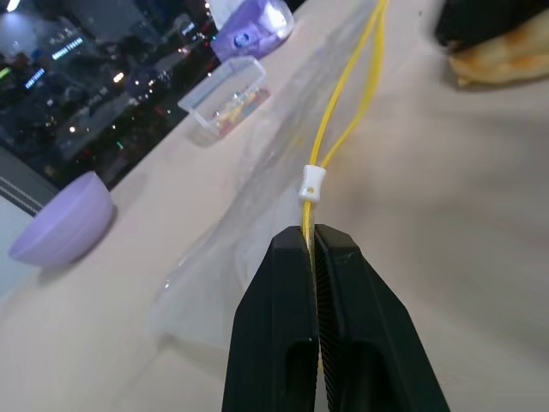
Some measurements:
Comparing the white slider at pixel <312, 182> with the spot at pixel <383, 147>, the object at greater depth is the spot at pixel <383, 147>.
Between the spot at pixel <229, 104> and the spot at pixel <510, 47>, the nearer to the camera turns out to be the spot at pixel <510, 47>.
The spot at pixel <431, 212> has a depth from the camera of 16.1 cm.
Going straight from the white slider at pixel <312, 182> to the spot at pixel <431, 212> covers 9.1 cm.
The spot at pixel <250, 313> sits 6.5 cm from the camera.
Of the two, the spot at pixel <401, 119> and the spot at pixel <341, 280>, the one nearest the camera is the spot at pixel <341, 280>.
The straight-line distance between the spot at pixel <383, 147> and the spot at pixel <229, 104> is 26.6 cm.
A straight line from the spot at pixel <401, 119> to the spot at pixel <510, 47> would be 6.9 cm long.
